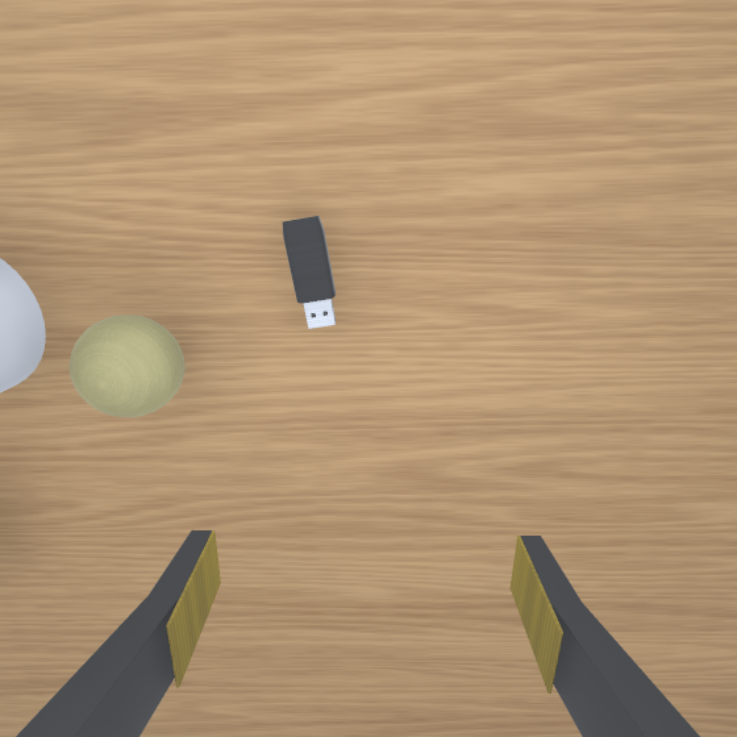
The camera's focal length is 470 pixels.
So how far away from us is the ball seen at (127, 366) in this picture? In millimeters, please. Its depth is about 178 millimeters.
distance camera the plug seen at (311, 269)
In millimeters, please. Roughly 194 millimeters.
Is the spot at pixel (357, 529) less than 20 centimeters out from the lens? Nope
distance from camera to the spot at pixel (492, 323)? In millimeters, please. Roughly 211 millimeters from the viewpoint.
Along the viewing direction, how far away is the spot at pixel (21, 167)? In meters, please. 0.19 meters, roughly.
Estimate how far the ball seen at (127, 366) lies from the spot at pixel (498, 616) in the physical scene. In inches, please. Best guess: 9 inches.
